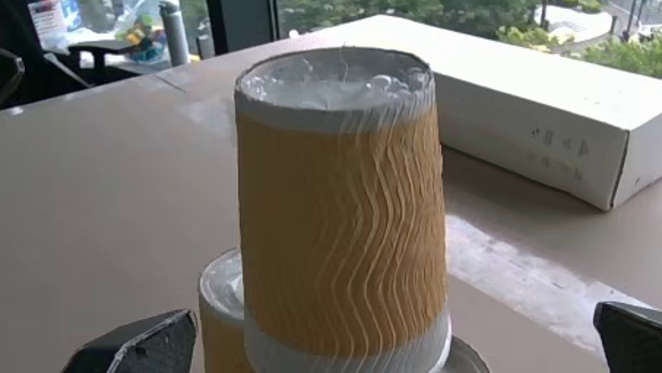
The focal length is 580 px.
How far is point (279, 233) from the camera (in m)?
0.146
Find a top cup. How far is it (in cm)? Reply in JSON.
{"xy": [341, 195], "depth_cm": 13.7}
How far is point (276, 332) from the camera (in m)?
0.159
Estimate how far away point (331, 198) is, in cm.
13.7
